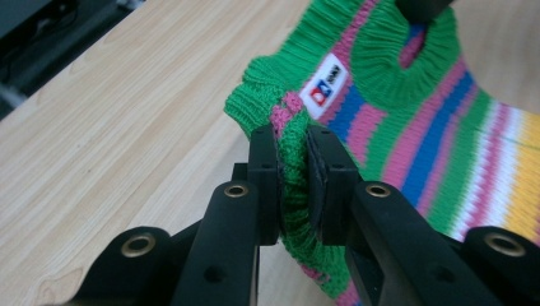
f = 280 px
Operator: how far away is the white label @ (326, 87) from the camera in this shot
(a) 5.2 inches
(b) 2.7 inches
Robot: a
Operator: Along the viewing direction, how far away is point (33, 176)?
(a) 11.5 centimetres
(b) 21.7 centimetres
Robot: b
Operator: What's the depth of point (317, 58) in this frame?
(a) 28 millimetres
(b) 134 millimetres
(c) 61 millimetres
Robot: b
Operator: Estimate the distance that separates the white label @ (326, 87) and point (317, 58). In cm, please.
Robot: 1.5 centimetres.
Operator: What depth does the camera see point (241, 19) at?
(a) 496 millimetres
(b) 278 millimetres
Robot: b
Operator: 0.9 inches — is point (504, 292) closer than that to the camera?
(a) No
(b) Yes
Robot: a
